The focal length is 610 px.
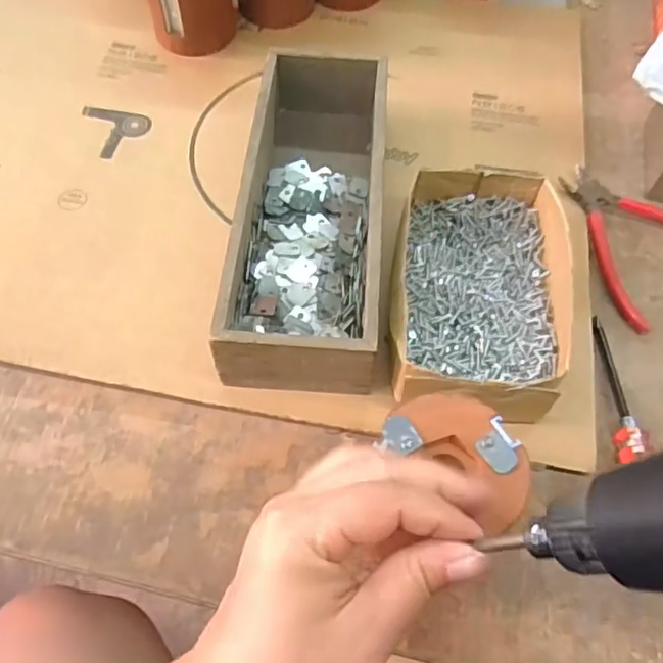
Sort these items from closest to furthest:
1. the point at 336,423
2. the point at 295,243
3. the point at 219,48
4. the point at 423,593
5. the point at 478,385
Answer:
the point at 423,593 < the point at 478,385 < the point at 336,423 < the point at 295,243 < the point at 219,48

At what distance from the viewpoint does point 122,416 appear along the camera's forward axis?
40.9cm

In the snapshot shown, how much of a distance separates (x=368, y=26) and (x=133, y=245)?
349 millimetres

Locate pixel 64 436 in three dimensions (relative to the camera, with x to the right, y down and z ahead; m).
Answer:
(-0.178, 0.070, 0.399)

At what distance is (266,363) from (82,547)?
6.19 inches

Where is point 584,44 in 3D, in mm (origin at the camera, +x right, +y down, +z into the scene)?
(259, -293, 627)

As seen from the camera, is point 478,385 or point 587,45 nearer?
point 478,385

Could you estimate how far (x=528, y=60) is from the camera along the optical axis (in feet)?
2.002

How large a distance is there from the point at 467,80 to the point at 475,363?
32.5 cm

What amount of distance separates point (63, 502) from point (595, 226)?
438 mm

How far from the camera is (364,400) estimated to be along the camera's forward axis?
0.409m

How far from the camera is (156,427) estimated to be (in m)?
0.405

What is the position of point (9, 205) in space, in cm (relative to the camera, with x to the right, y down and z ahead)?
(-25.5, -9.9, 47.6)

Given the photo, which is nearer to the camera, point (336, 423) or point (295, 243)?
point (336, 423)

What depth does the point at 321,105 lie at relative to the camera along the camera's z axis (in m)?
0.537

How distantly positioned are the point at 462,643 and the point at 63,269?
366 millimetres

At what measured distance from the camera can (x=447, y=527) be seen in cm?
21.3

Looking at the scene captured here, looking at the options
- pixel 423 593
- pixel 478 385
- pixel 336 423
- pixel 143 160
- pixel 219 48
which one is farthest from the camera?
pixel 219 48

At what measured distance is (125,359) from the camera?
1.351 feet

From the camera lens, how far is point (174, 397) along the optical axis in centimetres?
40.5

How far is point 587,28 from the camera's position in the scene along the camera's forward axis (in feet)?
2.101

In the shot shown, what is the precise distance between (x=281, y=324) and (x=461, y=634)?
0.217 metres

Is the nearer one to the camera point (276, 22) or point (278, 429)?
point (278, 429)
